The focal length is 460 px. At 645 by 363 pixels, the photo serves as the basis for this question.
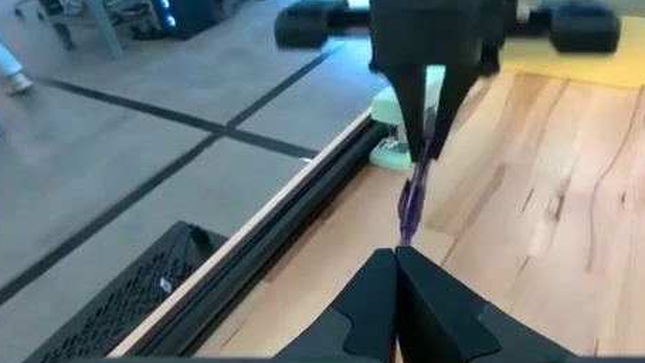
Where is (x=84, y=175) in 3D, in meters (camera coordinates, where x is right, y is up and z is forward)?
(-1.013, 0.027, 2.013)

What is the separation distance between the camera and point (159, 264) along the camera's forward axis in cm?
68.5

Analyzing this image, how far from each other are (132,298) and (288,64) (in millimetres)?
2124

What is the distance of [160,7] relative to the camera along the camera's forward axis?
3.08 meters

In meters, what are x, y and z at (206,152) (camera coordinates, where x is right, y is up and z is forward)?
(-0.494, 0.124, 2.001)

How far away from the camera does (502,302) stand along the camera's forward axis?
0.25m

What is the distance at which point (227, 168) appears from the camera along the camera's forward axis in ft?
6.16

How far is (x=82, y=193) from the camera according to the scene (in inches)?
75.12

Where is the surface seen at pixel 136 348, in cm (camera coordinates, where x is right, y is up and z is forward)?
(-9.6, -8.7, 24.3)

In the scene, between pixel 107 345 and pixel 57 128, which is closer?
pixel 107 345

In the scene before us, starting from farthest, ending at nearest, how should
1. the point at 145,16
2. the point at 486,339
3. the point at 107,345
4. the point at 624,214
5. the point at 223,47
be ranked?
the point at 145,16
the point at 223,47
the point at 107,345
the point at 624,214
the point at 486,339

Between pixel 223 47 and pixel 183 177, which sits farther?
pixel 223 47

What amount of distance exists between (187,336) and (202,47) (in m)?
2.99

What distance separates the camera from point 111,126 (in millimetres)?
2320

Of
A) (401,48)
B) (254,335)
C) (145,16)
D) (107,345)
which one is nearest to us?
(401,48)

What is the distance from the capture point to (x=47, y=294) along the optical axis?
4.895 feet

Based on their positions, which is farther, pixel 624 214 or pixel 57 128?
pixel 57 128

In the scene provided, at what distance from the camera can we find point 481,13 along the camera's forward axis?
189 millimetres

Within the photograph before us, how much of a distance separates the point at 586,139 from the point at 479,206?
0.397ft

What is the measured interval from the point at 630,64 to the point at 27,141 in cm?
261.1

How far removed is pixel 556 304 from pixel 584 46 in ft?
0.45

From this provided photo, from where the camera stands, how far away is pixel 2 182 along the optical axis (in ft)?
6.81

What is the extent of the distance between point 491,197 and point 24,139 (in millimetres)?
2604
